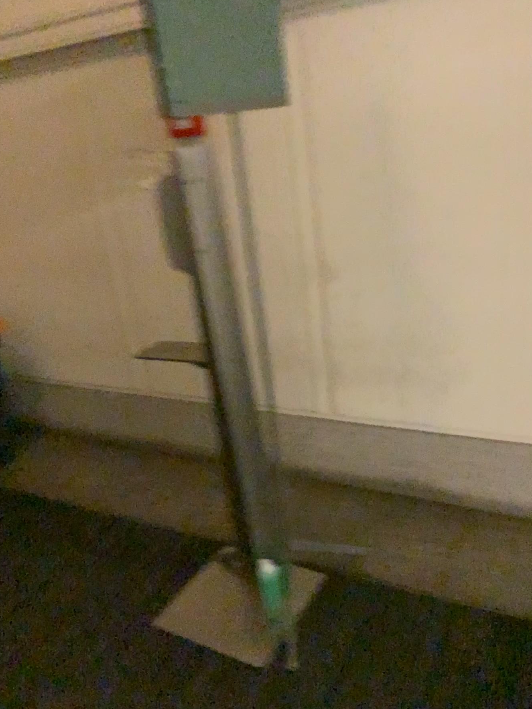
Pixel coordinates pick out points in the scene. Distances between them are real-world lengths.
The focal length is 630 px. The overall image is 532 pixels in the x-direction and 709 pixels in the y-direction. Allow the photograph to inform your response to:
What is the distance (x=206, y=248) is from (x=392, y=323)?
88 centimetres

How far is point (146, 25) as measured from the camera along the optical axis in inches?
87.1

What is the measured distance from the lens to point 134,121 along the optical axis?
2425mm

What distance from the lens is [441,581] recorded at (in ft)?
6.37

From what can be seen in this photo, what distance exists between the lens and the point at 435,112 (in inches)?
73.3

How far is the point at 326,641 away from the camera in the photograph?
1778 mm

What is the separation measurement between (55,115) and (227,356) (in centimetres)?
157

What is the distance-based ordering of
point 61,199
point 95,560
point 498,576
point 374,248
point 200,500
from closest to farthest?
point 498,576 → point 374,248 → point 95,560 → point 200,500 → point 61,199

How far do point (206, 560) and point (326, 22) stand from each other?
5.86 ft

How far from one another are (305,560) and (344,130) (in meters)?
1.38

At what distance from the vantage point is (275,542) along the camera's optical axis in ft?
5.89

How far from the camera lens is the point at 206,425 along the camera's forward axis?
9.32ft

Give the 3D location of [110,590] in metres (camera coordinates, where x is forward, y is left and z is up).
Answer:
(2.09, 0.51, -0.78)

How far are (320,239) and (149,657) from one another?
1.42m

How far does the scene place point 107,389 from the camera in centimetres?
309

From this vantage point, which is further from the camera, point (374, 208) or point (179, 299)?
point (179, 299)

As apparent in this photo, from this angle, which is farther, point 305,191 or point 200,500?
point 200,500

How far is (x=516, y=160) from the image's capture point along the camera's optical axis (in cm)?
180

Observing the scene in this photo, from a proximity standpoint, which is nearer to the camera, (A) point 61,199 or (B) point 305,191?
(B) point 305,191

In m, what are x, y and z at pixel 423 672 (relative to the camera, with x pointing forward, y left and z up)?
(1.65, -0.41, -0.83)

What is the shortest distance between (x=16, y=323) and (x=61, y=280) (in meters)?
0.48

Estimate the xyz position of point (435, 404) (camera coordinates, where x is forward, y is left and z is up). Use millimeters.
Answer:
(2214, -592, -175)

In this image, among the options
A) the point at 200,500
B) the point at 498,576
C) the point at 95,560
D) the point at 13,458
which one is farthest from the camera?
the point at 13,458
